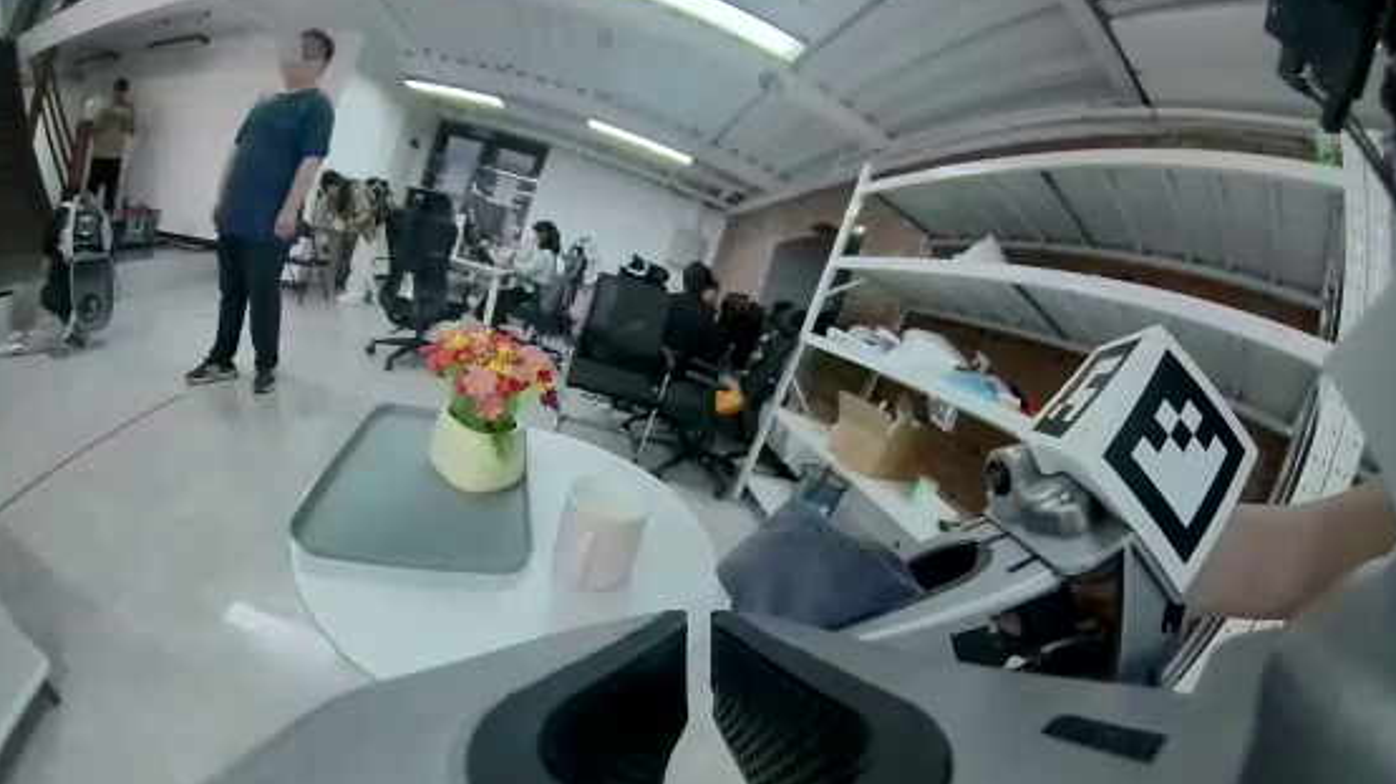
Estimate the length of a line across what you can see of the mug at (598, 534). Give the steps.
Real size: about 7.6 cm
Edge pixels: (560, 525), (638, 545)
Size in the image = sqrt((638 - 560)^2 + (545 - 525)^2) = 81 px
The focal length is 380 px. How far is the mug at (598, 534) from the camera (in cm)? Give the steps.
Depth = focal length * real size / size in the image = 380 * 7.6 / 81 = 35.7 cm
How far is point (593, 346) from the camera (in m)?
2.102
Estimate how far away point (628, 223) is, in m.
4.819
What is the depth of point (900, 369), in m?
1.235
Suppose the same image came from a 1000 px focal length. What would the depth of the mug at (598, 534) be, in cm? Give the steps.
Depth = focal length * real size / size in the image = 1000 * 7.6 / 81 = 93.8 cm
